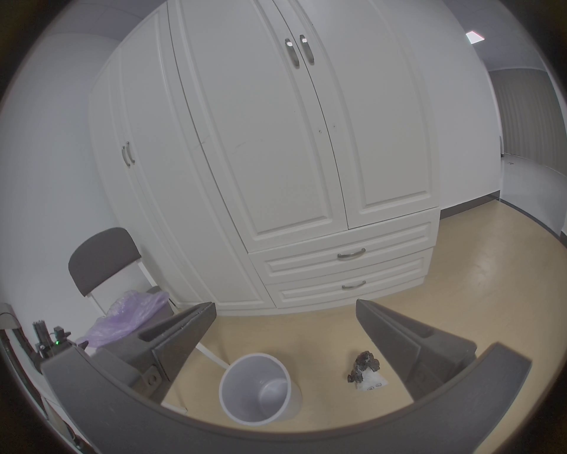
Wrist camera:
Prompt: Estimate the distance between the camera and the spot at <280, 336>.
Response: roughly 66.4 centimetres

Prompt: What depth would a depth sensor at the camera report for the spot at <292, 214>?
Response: roughly 51.9 centimetres

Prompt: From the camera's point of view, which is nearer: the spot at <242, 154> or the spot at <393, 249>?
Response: the spot at <242, 154>

